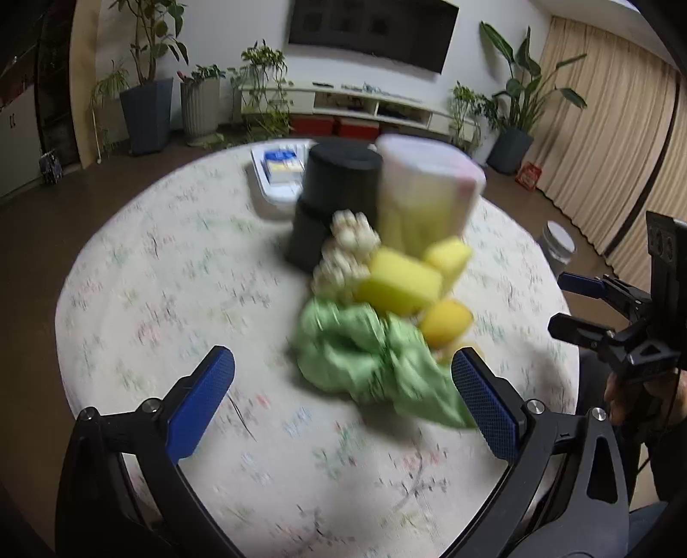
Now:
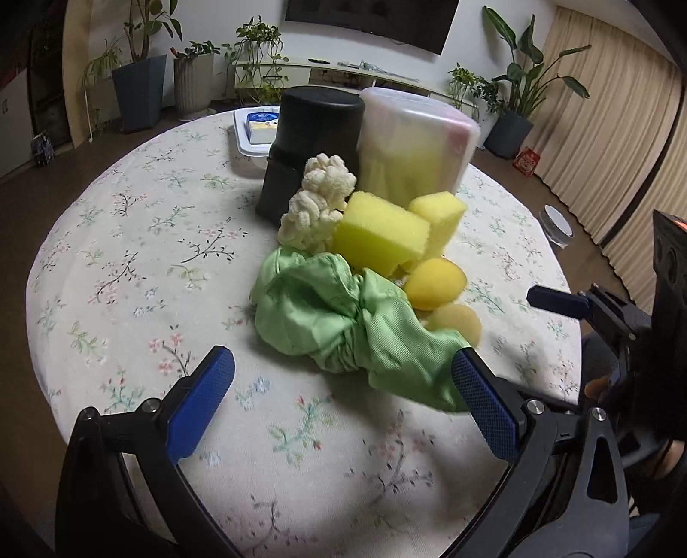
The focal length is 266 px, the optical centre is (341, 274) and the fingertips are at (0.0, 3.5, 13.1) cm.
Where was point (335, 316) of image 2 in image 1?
[365, 356]
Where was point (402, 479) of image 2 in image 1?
[422, 485]
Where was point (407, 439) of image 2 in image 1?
[425, 453]
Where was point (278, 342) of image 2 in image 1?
[319, 381]
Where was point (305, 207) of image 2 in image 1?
[339, 266]
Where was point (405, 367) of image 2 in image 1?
[426, 399]
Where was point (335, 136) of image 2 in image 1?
[357, 192]
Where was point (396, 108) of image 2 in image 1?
[411, 164]
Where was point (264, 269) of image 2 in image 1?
[305, 320]
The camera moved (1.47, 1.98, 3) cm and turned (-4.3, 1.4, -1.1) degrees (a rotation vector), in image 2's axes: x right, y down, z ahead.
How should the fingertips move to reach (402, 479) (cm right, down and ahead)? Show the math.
Same point in image 1: (422, 485)
Lens distortion: too large to triangulate
Depth by eye: about 11.7 cm
Right of the camera: about 3.5 cm
Down from the camera: about 11.9 cm
Offset = (right, down, depth) - fingertips = (3.5, 11.9, 11.7) - (0.0, 3.5, 13.1) = (3.5, 8.4, -1.4) cm
Between the fingers? no
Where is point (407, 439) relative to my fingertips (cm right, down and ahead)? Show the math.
Same point in image 1: (425, 453)
Lens distortion: too large to triangulate
Depth by eye: about 13.4 cm
Right of the camera: about 4.0 cm
Down from the camera: about 10.0 cm
Offset = (right, down, depth) - fingertips = (4.0, 10.0, 13.4) - (0.0, 3.5, 13.1) = (4.0, 6.5, 0.3) cm
Between the fingers? no
